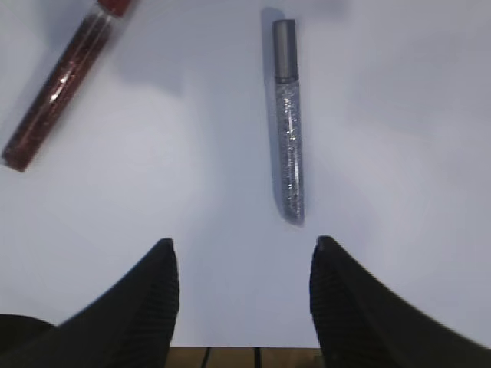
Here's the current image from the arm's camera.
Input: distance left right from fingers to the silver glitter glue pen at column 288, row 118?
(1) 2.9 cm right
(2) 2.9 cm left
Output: (1)
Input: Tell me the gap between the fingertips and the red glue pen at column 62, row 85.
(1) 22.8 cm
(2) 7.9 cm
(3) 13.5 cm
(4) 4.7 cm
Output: (3)
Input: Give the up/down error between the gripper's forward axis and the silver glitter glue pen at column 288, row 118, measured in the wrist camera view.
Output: 0.8 cm up
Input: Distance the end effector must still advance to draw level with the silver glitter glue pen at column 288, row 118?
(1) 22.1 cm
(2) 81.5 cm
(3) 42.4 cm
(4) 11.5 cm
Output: (4)
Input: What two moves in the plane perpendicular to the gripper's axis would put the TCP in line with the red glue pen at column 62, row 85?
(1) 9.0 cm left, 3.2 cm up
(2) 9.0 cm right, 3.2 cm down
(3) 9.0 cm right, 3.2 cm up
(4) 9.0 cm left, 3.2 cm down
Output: (1)
